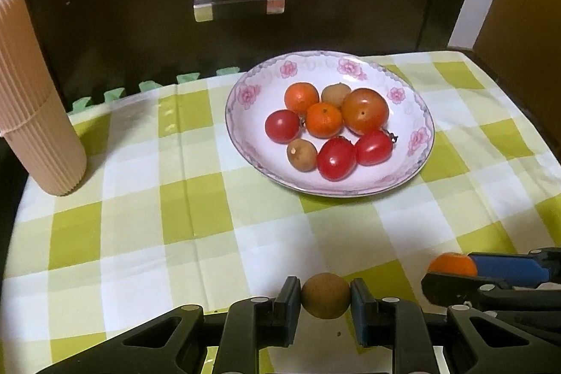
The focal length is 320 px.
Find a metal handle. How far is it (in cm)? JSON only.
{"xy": [242, 3], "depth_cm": 24.8}
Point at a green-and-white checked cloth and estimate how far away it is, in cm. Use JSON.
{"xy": [173, 221], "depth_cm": 22.3}
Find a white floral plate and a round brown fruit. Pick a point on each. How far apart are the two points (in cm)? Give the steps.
White floral plate: at (256, 95), depth: about 27.8 cm
Round brown fruit: at (324, 294), depth: about 14.1 cm
Difference across the image: about 15.9 cm
Depth difference = 27.8 - 14.1 = 13.7 cm
Straight-line distance = sqrt(difference across the image^2 + depth difference^2) = sqrt(15.9^2 + 13.7^2) = 21.0 cm
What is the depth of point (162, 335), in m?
0.08
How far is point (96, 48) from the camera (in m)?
0.24
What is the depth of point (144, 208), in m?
0.22
